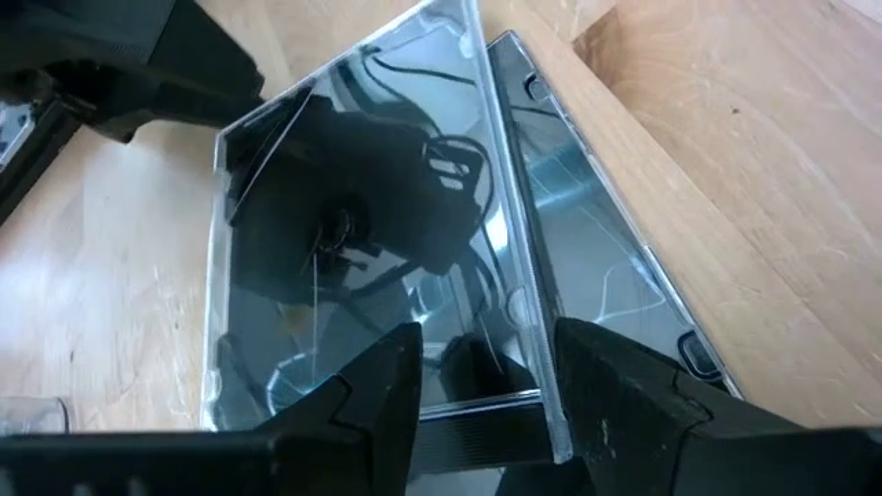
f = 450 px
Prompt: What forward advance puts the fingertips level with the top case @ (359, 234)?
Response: About 2.6 inches.

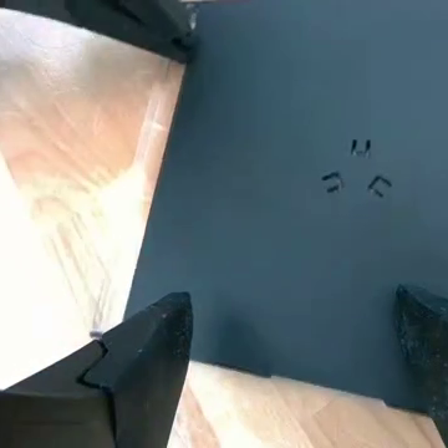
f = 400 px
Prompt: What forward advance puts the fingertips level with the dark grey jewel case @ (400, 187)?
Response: About 0.9 inches.

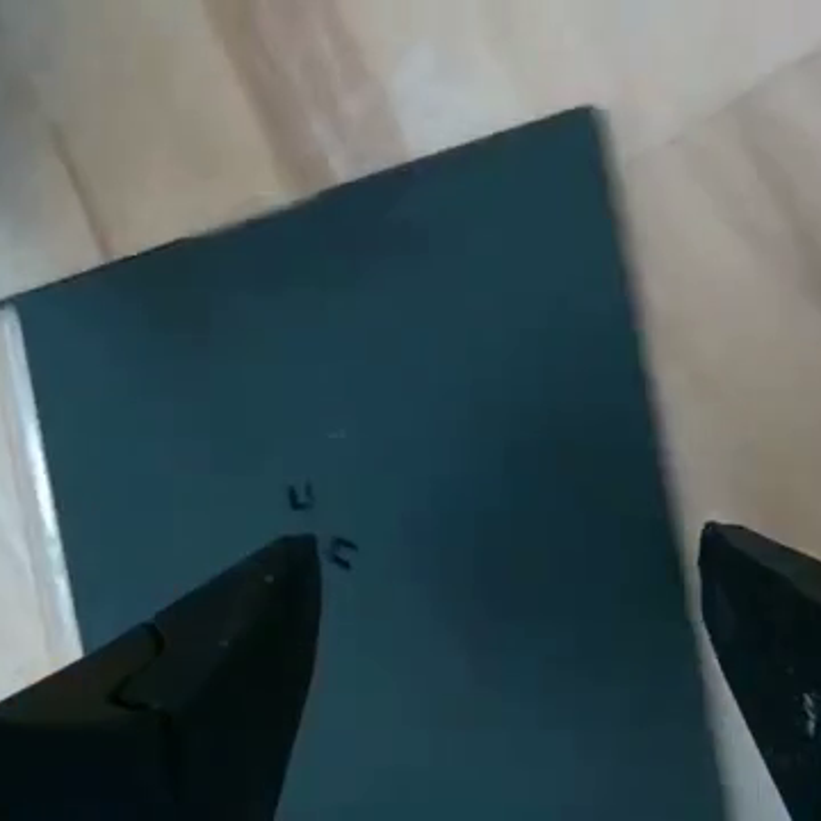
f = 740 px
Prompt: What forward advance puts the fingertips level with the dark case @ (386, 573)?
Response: About 0.8 inches.

